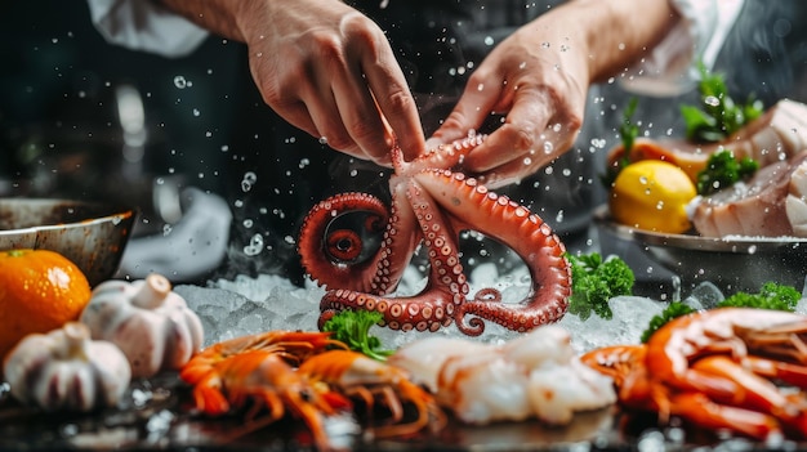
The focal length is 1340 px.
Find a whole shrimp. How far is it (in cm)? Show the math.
Location: (375, 390)
Edge pixels: (312, 357), (444, 425)
Size in the image = √((444 − 312)² + (425 − 357)²) = 148 px
Physical size ≈ 8.9 cm
Depth = focal length × physical size / size in the image = 1340 × 8.9 / 148 = 80.6 cm
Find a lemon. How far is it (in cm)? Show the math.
Location: (652, 197)
Edge pixels: (611, 189), (691, 200)
Size in the image = √((691 − 611)² + (200 − 189)²) = 81 px
Physical size ≈ 7.4 cm
Depth = focal length × physical size / size in the image = 1340 × 7.4 / 81 = 122.4 cm
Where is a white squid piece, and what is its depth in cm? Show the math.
Location: (508, 376)
Edge pixels: (389, 361), (614, 392)
Size in the image = √((614 − 389)² + (392 − 361)²) = 227 px
Physical size ≈ 13.4 cm
Depth = focal length × physical size / size in the image = 1340 × 13.4 / 227 = 79.1 cm
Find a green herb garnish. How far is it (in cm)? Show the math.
Location: (717, 111)
Edge pixels: (685, 121), (759, 101)
Size in the image = √((759 − 685)² + (121 − 101)²) = 77 px
Physical size ≈ 7.7 cm
Depth = focal length × physical size / size in the image = 1340 × 7.7 / 77 = 134.0 cm
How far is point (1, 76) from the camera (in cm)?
172.9
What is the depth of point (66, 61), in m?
1.694
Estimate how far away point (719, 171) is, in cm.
122.9
